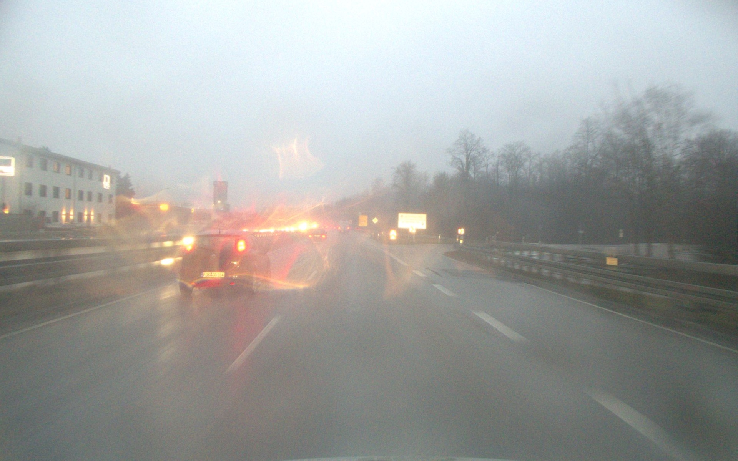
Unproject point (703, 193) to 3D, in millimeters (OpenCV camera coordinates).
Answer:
(13384, -1274, 25243)

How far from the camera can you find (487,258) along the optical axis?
71.3 metres

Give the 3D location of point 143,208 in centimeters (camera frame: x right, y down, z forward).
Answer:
(-2042, -150, 5469)

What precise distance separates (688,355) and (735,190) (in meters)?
19.2

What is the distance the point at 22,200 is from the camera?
220ft

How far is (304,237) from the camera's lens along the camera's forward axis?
187 ft

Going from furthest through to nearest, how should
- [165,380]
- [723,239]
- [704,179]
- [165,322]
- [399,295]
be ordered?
[399,295]
[704,179]
[723,239]
[165,322]
[165,380]

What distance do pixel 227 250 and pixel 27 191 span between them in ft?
211

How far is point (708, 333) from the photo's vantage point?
10426mm

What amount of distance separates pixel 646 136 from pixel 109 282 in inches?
1092

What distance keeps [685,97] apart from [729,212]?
1736 cm

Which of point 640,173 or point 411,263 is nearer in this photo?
point 640,173

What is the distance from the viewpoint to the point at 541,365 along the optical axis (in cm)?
719

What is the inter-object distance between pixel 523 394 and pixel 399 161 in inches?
2416

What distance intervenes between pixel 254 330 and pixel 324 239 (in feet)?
159

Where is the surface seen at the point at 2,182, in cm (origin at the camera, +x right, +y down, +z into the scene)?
(-3977, -447, 6618)

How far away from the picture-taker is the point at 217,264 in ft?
40.9

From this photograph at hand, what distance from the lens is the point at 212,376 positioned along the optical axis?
6443mm

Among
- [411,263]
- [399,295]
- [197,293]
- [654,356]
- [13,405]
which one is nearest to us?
[13,405]

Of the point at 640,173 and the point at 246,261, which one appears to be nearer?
the point at 246,261

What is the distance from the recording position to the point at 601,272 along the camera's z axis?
15.6 metres

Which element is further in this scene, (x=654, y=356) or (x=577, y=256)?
(x=577, y=256)

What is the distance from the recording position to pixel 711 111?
1446 inches
